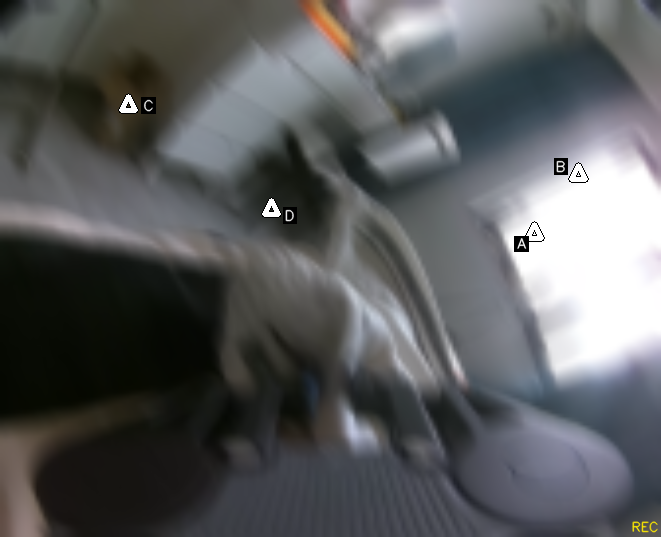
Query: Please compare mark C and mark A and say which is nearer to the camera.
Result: Mark C is in front.
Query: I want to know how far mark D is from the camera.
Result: About 1.49 meters from the camera.
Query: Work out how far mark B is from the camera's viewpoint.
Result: Its depth is about 1.36 meters.
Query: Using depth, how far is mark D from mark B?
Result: I get 1.86 meters.
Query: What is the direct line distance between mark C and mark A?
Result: Somewhere around 2.05 meters.
